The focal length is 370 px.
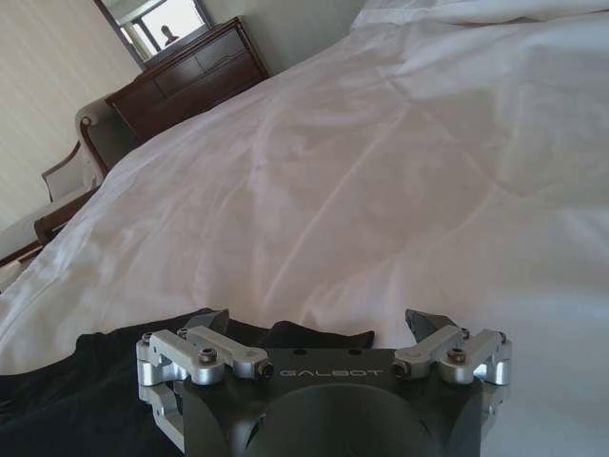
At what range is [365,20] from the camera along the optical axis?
125.6 centimetres

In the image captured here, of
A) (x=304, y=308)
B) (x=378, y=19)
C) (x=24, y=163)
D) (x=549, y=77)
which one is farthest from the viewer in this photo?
(x=24, y=163)

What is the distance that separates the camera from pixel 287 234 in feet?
1.323

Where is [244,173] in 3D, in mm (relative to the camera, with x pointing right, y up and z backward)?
(-90, 92, -595)

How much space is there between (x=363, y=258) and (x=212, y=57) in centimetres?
275.9

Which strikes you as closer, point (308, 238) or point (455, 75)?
point (308, 238)

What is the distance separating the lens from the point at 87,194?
62.38 inches

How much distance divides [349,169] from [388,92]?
208 millimetres

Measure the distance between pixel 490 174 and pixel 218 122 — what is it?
2.830ft

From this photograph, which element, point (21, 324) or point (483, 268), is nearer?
point (483, 268)

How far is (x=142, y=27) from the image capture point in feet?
9.584

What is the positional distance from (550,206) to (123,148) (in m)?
3.270

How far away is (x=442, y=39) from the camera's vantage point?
57.3 centimetres

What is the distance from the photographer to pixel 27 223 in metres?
3.243

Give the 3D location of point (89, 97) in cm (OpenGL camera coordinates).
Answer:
(-181.5, 115.6, -319.1)

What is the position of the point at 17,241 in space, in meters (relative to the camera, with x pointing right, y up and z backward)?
(-2.357, -0.082, -3.081)

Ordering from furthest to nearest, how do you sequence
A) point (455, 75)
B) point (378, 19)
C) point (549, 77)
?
point (378, 19) → point (455, 75) → point (549, 77)

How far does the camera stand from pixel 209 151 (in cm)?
82.6

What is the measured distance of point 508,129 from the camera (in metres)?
0.358

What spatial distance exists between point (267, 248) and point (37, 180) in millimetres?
4025

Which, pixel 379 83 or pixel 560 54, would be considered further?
pixel 379 83

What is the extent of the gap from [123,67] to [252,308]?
342.0 centimetres

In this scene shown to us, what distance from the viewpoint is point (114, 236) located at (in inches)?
26.57
